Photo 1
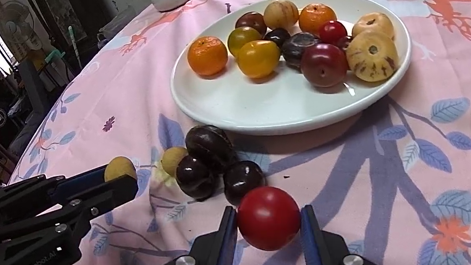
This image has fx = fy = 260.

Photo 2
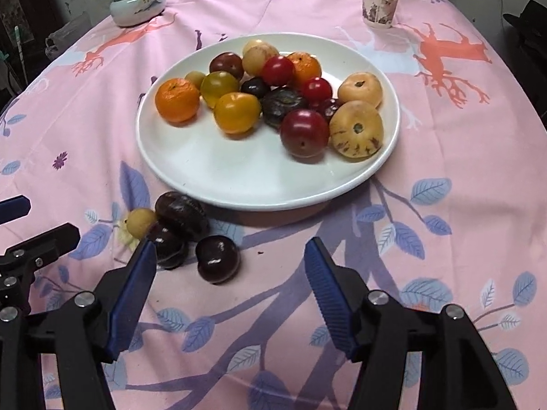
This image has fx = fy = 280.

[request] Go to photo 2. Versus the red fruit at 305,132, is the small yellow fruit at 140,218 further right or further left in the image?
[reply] left
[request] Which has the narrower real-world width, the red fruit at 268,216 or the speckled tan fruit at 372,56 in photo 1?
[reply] the red fruit
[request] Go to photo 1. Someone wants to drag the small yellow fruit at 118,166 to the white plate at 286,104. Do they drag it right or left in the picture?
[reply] right
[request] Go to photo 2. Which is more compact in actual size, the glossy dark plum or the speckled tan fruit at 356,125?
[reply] the glossy dark plum
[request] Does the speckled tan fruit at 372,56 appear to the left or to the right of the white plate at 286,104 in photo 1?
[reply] right
